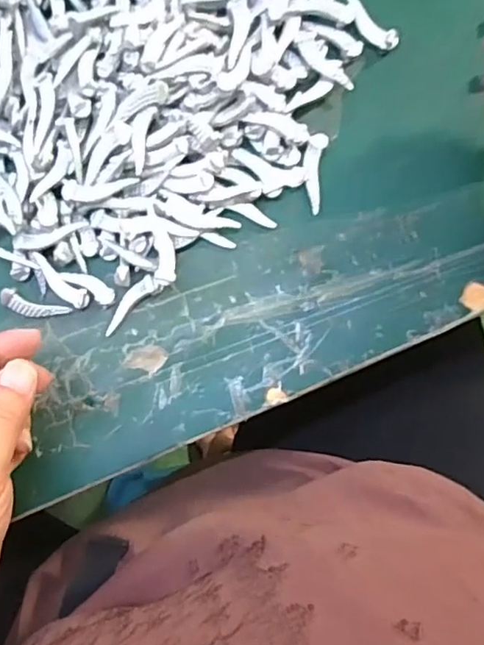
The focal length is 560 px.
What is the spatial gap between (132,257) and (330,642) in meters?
0.201

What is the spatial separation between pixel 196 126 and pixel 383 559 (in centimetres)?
21.3

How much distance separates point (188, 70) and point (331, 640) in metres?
0.263

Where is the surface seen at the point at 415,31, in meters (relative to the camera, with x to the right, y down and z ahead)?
(0.085, -0.147, 0.326)

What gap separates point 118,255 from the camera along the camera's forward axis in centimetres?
29.6

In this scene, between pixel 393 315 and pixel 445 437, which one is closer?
pixel 393 315

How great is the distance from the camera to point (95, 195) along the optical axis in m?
0.294

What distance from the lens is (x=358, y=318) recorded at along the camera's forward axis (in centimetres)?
30.2

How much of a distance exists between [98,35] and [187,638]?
0.926 feet

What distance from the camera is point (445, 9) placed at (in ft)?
1.083

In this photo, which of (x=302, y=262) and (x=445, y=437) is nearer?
(x=302, y=262)

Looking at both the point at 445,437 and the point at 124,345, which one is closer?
the point at 124,345

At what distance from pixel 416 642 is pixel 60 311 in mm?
219

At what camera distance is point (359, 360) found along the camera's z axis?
0.979 ft

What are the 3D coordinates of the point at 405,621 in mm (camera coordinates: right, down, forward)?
(48, 92, 173)

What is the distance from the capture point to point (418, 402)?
455mm

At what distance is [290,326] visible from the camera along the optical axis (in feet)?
0.982

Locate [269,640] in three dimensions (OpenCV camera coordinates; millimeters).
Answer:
(8, 103, 177)

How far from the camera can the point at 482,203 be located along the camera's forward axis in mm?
314

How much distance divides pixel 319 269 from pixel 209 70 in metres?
0.115

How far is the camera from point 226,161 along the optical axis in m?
0.306
